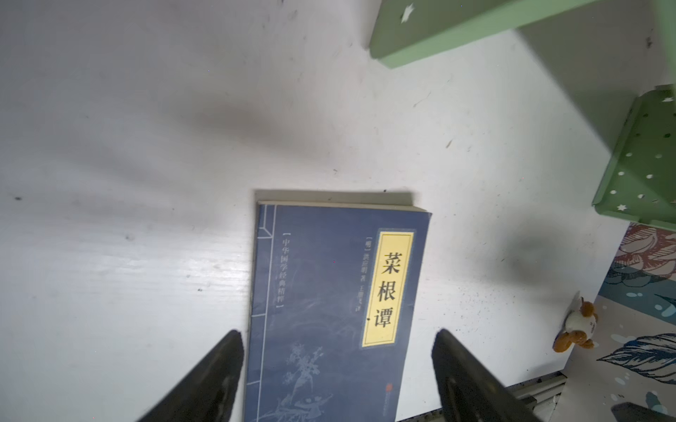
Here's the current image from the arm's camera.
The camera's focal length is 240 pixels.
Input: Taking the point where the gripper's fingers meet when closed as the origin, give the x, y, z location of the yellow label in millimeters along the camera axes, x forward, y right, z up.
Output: [87, 46, 25]
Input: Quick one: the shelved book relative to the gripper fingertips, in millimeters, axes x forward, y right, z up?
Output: [71, 2, 18]
